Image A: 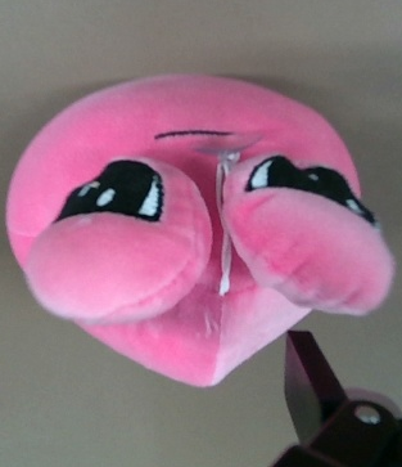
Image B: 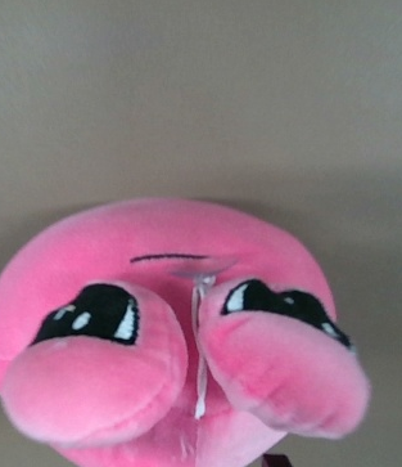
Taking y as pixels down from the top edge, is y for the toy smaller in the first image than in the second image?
yes
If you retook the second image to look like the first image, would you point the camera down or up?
down
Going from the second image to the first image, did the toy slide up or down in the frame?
up
